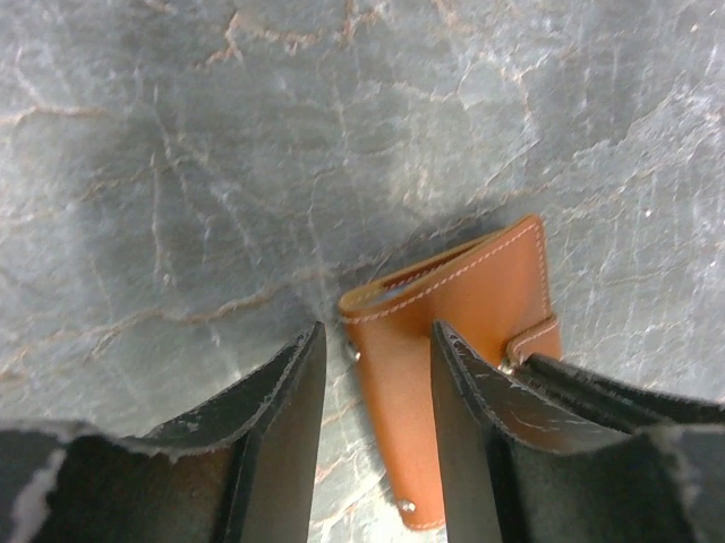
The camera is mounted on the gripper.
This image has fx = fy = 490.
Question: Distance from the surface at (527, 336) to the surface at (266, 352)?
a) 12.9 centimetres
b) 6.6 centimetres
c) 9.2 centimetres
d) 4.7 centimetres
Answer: c

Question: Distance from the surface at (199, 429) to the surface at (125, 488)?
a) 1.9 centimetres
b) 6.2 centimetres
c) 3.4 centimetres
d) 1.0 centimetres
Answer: c

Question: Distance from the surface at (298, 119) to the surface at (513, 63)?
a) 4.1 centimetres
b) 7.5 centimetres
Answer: b

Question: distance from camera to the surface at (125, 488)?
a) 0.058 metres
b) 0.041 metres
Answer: b

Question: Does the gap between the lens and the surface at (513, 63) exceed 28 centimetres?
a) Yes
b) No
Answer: b

